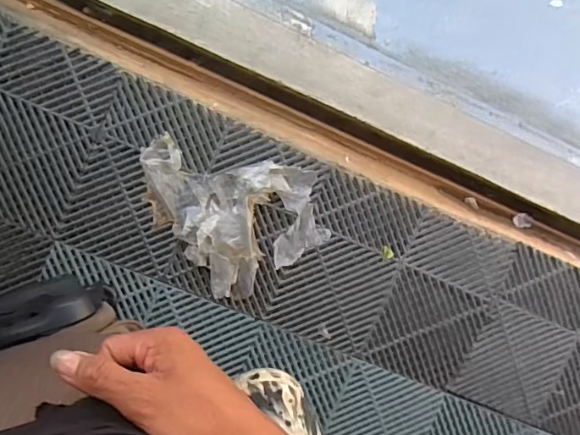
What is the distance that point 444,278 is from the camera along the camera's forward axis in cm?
97.5

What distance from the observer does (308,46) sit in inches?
35.19

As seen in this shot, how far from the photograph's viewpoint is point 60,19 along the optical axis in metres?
0.823

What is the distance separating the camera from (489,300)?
3.250ft

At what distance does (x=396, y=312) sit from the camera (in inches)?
38.15

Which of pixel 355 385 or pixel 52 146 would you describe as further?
pixel 355 385

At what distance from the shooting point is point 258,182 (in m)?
0.859

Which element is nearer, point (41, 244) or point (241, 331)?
point (41, 244)

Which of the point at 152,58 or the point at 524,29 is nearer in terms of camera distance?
the point at 152,58

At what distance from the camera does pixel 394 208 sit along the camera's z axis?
0.944m

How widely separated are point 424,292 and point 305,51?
49.6 centimetres

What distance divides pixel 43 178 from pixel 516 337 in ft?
3.019

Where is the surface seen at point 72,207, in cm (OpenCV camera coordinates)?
(-37.0, -1.6, 82.3)

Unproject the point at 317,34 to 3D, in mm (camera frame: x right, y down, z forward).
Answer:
(48, -325, 896)

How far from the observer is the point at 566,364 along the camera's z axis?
104.2cm

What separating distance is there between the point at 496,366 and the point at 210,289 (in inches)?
22.64

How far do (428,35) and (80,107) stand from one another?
63.7cm

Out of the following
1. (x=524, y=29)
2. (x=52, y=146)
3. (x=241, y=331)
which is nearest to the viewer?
(x=52, y=146)

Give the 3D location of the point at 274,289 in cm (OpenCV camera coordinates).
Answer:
(-2.9, 13.2, 91.7)

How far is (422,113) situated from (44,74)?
668 mm

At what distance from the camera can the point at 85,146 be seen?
2.676ft

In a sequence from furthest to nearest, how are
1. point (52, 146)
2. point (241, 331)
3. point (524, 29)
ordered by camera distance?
point (524, 29)
point (241, 331)
point (52, 146)

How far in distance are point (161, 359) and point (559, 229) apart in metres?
0.965
